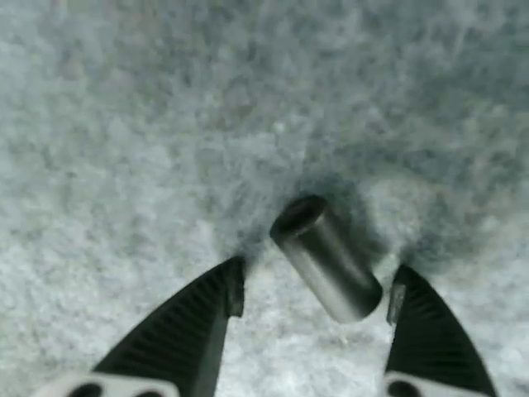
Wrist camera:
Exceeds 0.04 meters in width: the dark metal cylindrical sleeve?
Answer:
no
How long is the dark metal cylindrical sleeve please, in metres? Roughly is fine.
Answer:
Somewhere around 0.04 meters.
